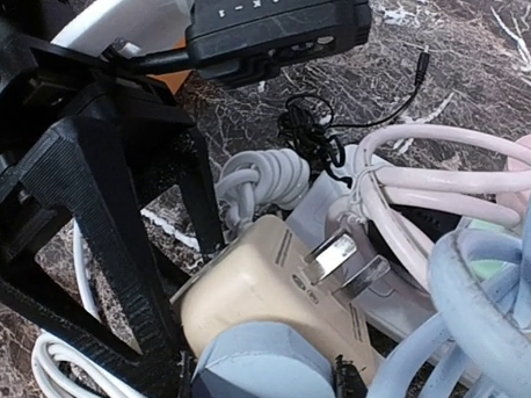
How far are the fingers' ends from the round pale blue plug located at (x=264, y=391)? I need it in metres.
Looks like 0.015 m.

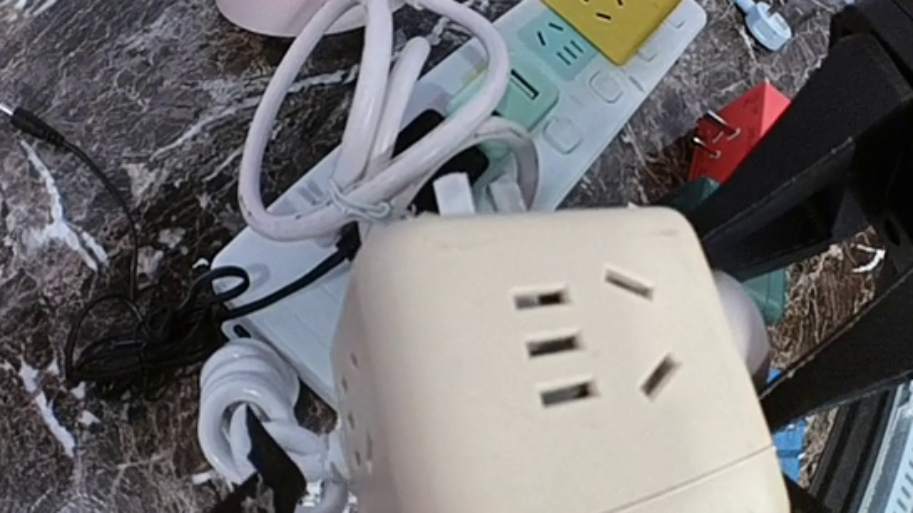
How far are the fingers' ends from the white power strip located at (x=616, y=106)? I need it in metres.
Looks like 0.207 m.

